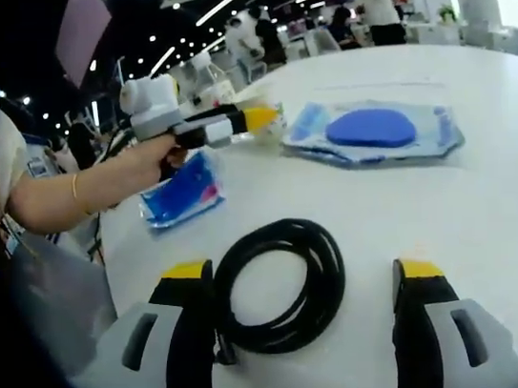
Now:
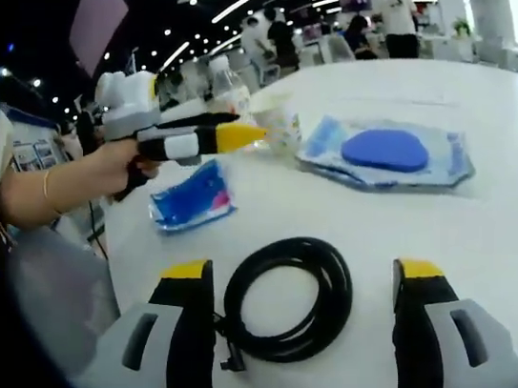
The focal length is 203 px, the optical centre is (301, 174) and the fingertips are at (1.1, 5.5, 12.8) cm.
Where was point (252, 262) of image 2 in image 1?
[241, 247]
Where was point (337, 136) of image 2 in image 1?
[321, 120]
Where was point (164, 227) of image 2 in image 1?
[155, 225]
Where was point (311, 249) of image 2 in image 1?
[302, 232]
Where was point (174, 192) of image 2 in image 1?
[163, 189]
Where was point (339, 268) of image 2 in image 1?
[329, 249]
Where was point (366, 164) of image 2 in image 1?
[352, 143]
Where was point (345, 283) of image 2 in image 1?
[336, 265]
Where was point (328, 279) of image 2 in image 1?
[319, 262]
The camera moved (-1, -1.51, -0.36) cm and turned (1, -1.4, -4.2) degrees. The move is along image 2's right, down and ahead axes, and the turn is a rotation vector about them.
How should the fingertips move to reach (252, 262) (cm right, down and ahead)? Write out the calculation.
In image 1: (241, 247)
Lens distortion: too large to triangulate
Depth by eye ≈ 16.1 cm
Right of the camera ≈ -4.2 cm
Down from the camera ≈ 7.7 cm
Offset = (right, down, depth) - fingertips = (-4.2, 7.7, 16.1) - (1.1, 5.5, 12.8) = (-5.3, 2.2, 3.3) cm
If I closed now, would that point be between the fingertips? no
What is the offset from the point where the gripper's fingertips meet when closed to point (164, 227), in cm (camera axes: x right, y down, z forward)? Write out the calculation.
In image 1: (155, 225)
Lens distortion: too large to triangulate
Depth by eye ≈ 22.5 cm
Right of the camera ≈ -18.7 cm
Down from the camera ≈ 7.3 cm
Offset = (right, down, depth) - fingertips = (-18.7, 7.3, 22.5) - (1.1, 5.5, 12.8) = (-19.8, 1.8, 9.7) cm
If I closed now, would that point be between the fingertips? no
